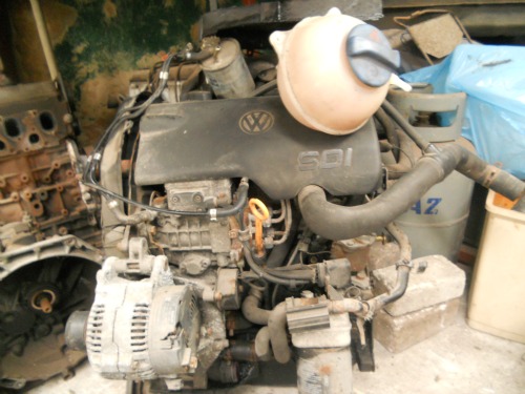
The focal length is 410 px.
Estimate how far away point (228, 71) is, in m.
0.78
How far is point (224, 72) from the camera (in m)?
0.78
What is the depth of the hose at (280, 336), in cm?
67.5
